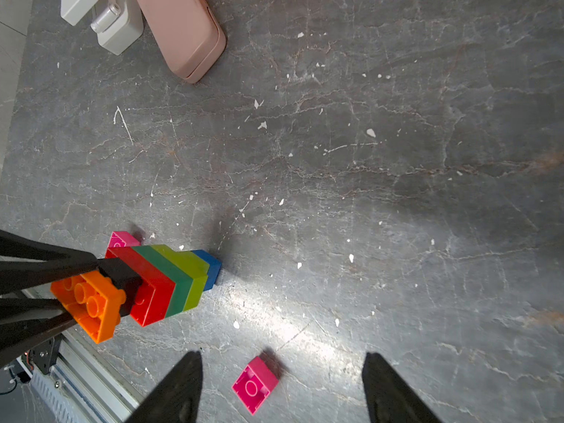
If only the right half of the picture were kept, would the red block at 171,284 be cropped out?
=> Yes
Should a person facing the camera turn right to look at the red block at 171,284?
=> Yes
